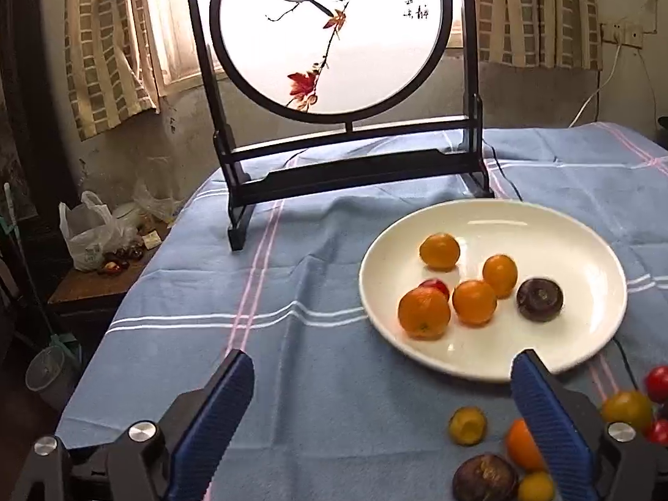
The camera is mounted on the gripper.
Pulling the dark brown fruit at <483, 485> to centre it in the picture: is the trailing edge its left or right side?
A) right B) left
A
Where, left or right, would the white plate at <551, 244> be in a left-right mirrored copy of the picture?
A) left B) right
A
